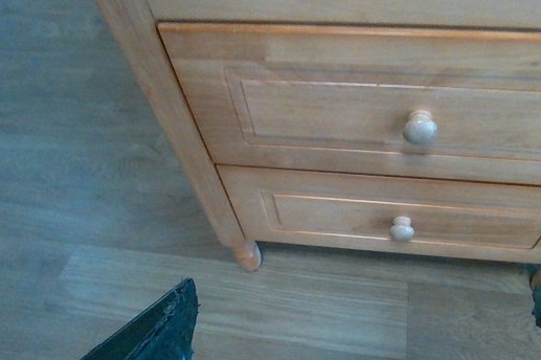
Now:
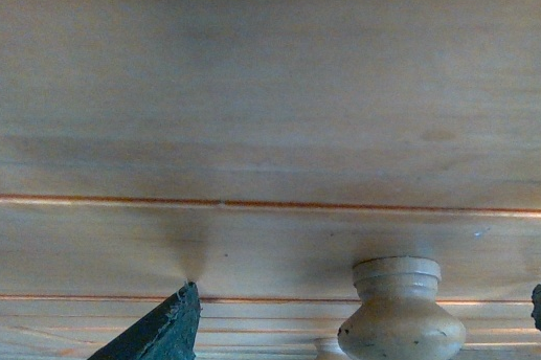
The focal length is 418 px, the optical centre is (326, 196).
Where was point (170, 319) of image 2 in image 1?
on the gripper
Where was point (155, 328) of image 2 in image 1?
on the gripper
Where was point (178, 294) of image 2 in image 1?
on the gripper
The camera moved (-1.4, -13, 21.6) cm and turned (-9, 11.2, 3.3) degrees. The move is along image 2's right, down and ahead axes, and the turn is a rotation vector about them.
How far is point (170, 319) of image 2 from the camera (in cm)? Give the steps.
Same point in image 1: it moves with the camera, so can't triangulate
Depth by eye ≈ 8.3 cm
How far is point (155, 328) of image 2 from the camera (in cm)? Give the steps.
Same point in image 1: it moves with the camera, so can't triangulate
Depth by eye ≈ 8.0 cm
